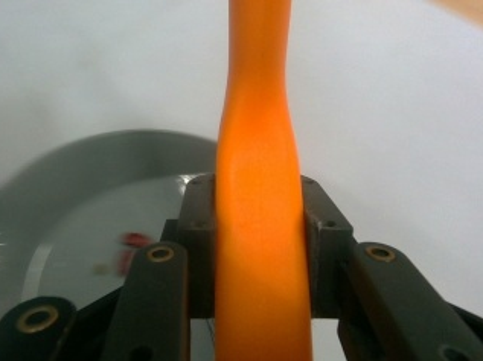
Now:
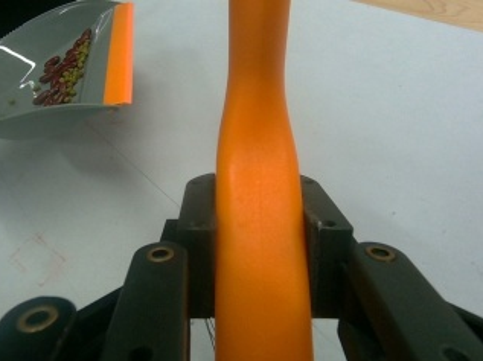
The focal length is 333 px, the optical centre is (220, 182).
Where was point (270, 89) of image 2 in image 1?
moved
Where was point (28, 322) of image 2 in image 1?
on the gripper
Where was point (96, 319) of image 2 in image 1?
on the gripper
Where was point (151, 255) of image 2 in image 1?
on the gripper
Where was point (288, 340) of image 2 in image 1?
moved
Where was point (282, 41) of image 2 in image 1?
moved
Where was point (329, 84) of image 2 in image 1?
[476, 208]
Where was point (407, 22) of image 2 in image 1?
out of view
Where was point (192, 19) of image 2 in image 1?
hidden
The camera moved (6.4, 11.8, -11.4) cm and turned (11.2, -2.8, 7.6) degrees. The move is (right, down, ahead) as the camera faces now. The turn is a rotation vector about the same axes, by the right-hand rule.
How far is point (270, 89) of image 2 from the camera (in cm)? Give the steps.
Same point in image 1: it moved, so can't triangulate
Depth: about 9.6 cm
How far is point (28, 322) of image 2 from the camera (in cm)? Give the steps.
Same point in image 1: it moves with the camera, so can't triangulate
Depth: about 5.6 cm
